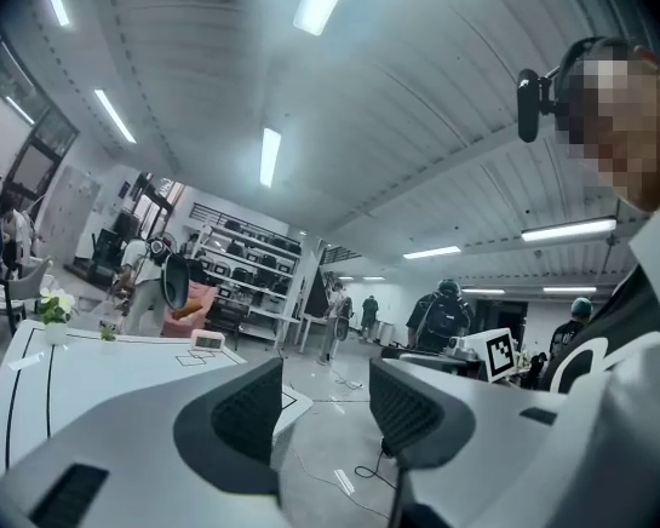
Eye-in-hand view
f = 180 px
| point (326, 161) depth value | 7.7 feet |
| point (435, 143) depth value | 5.2 feet |
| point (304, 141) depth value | 6.8 feet |
